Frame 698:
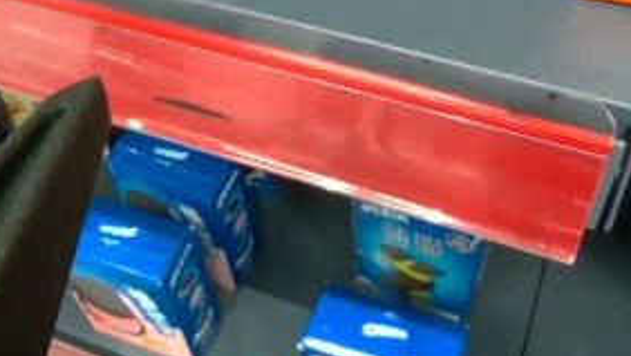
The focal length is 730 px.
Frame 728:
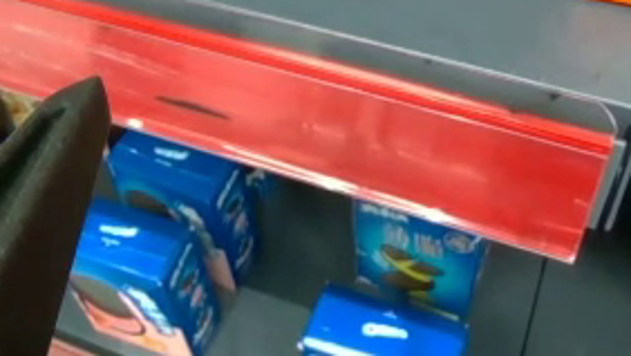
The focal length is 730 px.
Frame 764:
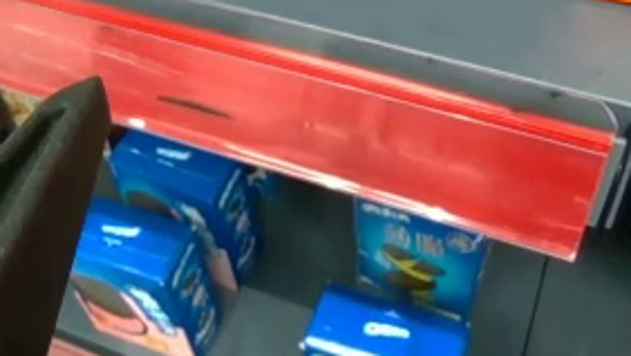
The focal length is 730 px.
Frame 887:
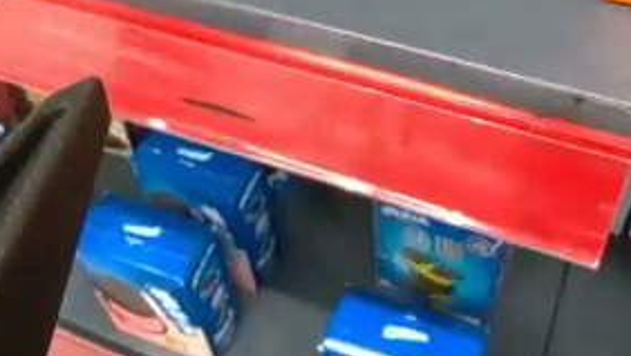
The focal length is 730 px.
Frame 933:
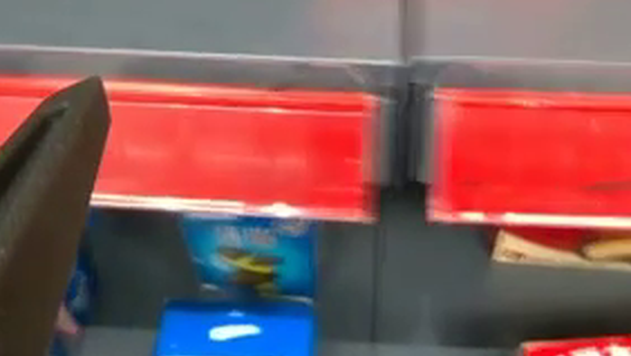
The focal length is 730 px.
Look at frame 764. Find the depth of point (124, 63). 25.0 cm
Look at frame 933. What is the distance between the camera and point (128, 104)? 21.8 cm
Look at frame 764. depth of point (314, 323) 48.7 cm
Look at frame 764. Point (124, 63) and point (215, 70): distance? 3.6 cm
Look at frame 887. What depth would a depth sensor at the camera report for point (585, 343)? 60.8 cm
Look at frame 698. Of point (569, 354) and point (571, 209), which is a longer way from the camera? point (569, 354)
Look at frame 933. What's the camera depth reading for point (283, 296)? 63.0 cm
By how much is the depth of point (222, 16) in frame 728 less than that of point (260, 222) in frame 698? 42.6 cm
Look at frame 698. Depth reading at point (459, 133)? 21.2 cm
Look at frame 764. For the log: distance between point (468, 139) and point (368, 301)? 29.4 cm
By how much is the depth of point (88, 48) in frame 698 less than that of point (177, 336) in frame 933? 22.9 cm
